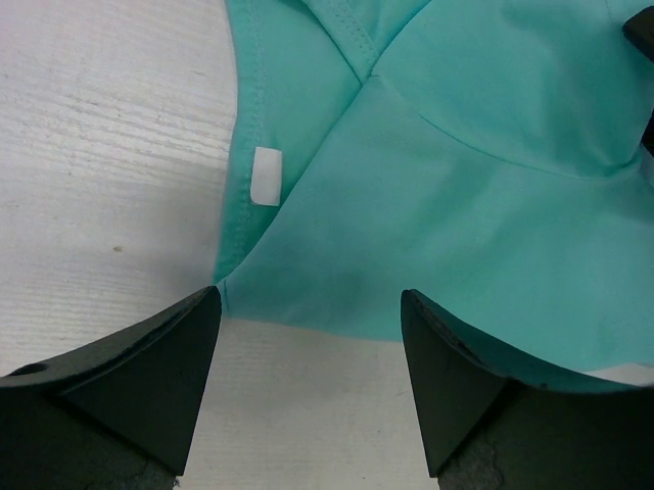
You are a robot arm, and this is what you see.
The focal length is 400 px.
The nearer to the camera, of the mint-teal t-shirt at (480,204) and the spot at pixel (477,351), is the spot at pixel (477,351).
The white tabletop at (102,153) has a depth from the camera of 7 inches.
The spot at pixel (587,69) has a depth from the camera of 9 inches.
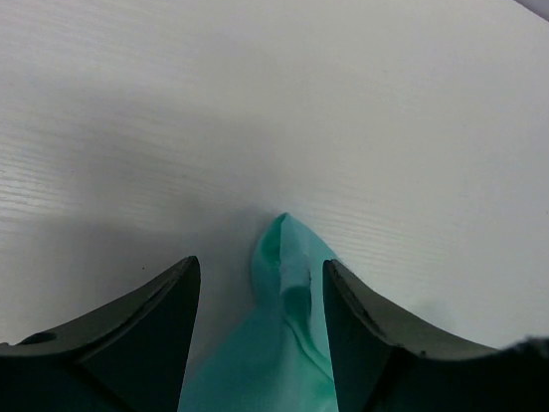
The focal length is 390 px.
The nearer to the camera, of the spot at pixel (453,56) and the spot at pixel (109,297), is the spot at pixel (109,297).
The spot at pixel (343,2) has a depth from the camera of 7 inches.
The teal cloth at (287,276) has a depth from the camera of 6 inches.
